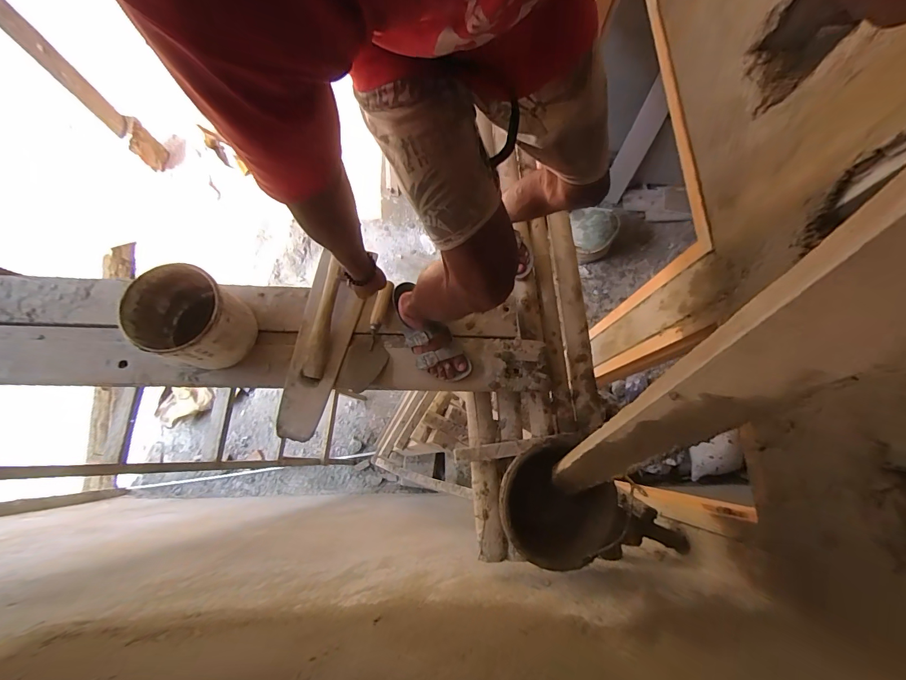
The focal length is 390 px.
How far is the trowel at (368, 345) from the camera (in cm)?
92.3
